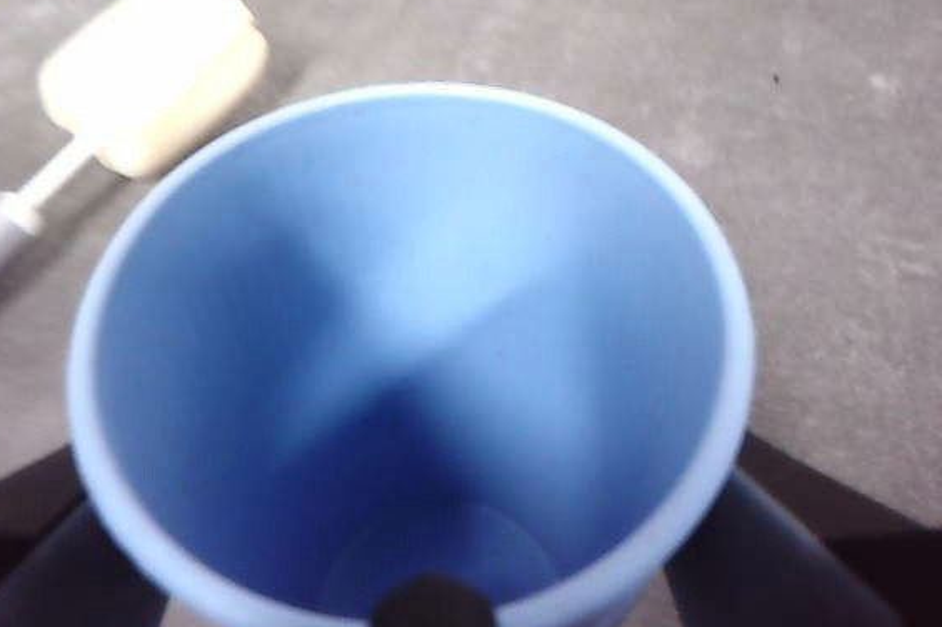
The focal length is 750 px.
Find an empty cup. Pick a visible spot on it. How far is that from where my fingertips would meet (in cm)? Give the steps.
Where the fingertips would meet: at (421, 382), depth ≈ 13.4 cm
Empty cup: at (410, 339), depth ≈ 14.4 cm
Ahead = object depth - fingertip depth = 14.4 - 13.4 = 1.0 cm
Right of the fingertips ≈ -0.2 cm
Down from the fingertips ≈ -0.6 cm
Total distance = √(ahead² + right² + down²) = √(1.0² + (-0.2)² + (-0.6)²) = 1.2 cm
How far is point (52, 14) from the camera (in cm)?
37.4
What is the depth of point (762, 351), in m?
0.221
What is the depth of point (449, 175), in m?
0.125
